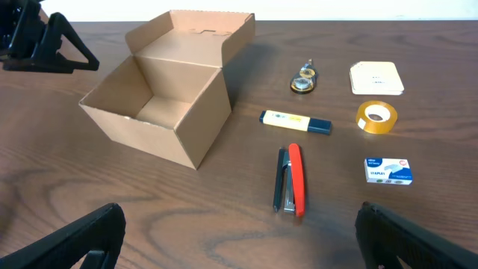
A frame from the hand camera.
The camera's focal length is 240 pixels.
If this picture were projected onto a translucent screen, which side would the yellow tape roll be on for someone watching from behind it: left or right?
Left.
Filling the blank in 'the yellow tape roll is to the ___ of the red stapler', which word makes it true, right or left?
Right.
